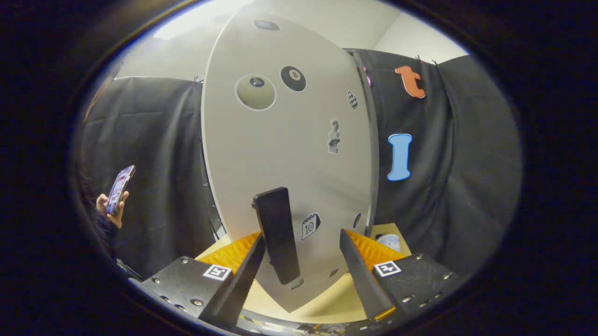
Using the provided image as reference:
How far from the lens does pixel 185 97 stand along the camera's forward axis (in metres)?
0.749

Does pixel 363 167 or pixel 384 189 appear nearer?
pixel 363 167

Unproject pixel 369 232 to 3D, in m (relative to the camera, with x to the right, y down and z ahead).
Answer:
(0.237, 0.238, 0.469)

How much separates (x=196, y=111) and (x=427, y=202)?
194.6 cm

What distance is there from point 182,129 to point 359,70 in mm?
1094

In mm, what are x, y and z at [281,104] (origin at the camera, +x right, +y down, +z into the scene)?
(-24, -92, 160)

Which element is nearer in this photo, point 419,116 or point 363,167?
point 363,167

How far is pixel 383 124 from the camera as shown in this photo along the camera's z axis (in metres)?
0.806

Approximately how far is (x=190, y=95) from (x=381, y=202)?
1.726 m

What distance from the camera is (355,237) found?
0.126m

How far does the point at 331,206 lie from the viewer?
0.847 feet

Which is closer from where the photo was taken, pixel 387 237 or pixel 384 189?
pixel 387 237

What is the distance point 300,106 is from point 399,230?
4.489 feet

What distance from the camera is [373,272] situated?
0.069 metres

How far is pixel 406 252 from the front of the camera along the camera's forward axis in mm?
623

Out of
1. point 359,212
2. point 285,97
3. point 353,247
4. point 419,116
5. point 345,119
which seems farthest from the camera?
point 419,116

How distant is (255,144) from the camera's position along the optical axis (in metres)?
0.142

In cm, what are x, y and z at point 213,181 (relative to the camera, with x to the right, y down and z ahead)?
(-7.5, 0.7, 11.4)

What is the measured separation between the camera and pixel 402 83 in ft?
2.173

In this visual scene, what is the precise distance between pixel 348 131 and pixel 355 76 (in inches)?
8.50

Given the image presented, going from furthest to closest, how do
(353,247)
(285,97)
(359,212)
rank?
(359,212), (285,97), (353,247)

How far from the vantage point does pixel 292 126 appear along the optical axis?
17.5 centimetres

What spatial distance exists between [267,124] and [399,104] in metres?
0.979
